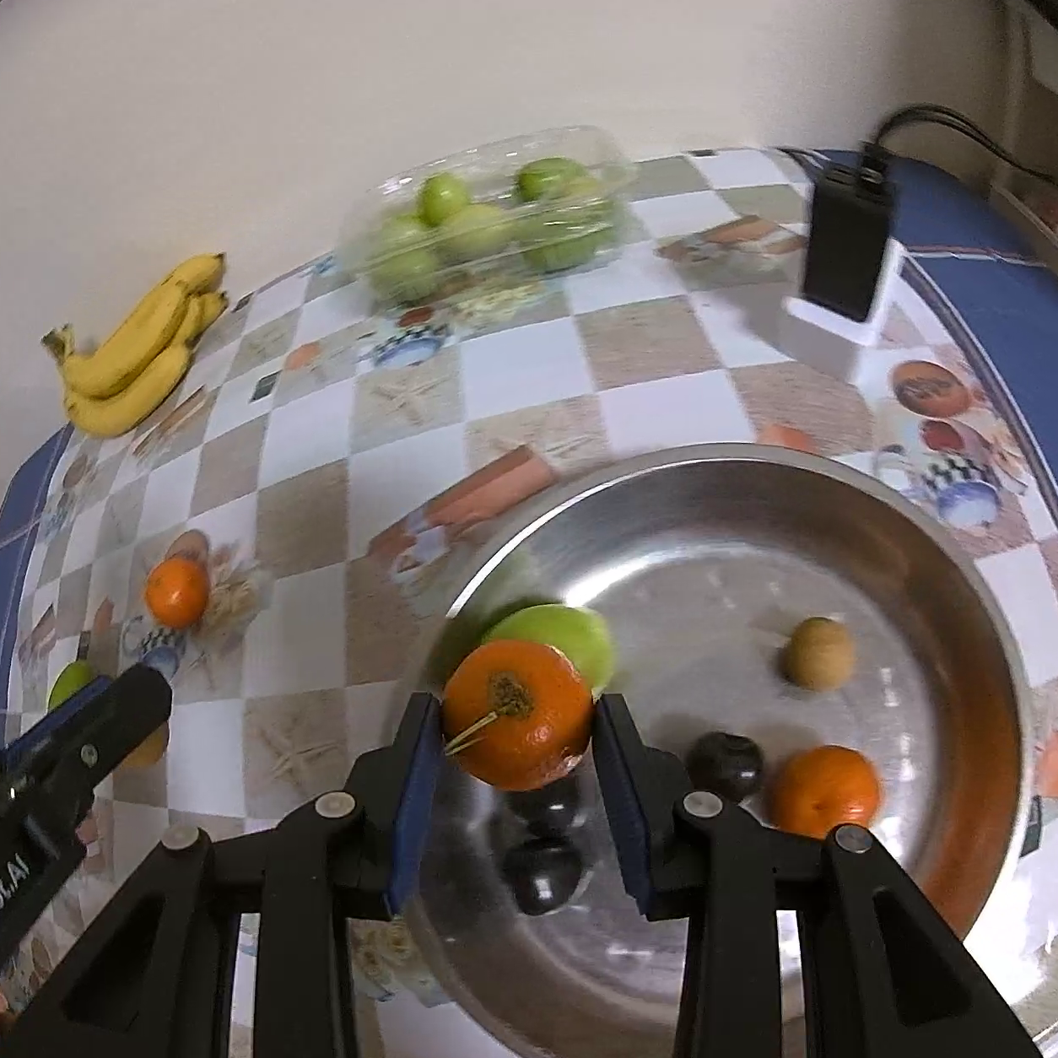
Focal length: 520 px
Operator: Were the two exactly the same model, which would appear bigger in this gripper's view, the orange at (535,705) or the green fruit at (577,634)?
[a] the orange
[b] the green fruit
Robot: [a]
Operator: If you were moving the steel bowl at (704,553) instead, would you move it right or left, as the camera sees it, to put it dead centre?
[a] right
[b] left
Robot: [b]
Operator: If you cut the picture in two and binned the half without the part of the steel bowl at (704,553), which half, left or right, did you bin?
[a] right
[b] left
Robot: [b]
